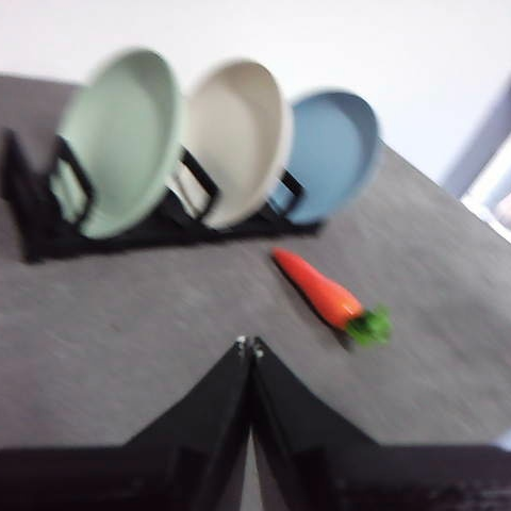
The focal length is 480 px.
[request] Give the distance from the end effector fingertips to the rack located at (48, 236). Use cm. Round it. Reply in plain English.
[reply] The rack located at (48, 236) sits 39 cm from the gripper's fingertips.
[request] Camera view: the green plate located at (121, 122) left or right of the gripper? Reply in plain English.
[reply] For alignment with the green plate, the direction of travel is left.
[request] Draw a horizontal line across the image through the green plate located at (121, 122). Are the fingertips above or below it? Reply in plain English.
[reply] The fingertips appear below the green plate located at (121, 122) in the image.
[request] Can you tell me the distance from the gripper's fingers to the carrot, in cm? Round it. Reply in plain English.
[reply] The carrot sits 43 cm from the gripper's fingertips.
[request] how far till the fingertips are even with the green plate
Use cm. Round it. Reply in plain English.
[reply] The fingertips would draw level with the green plate after a forward move of 42 cm.
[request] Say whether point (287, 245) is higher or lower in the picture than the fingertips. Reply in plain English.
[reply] In the picture, point (287, 245) appears higher than the fingertips.
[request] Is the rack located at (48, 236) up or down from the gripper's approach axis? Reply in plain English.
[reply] In the gripper's frame, pointing straight at the rack located at (48, 236) requires the gripper to move down.
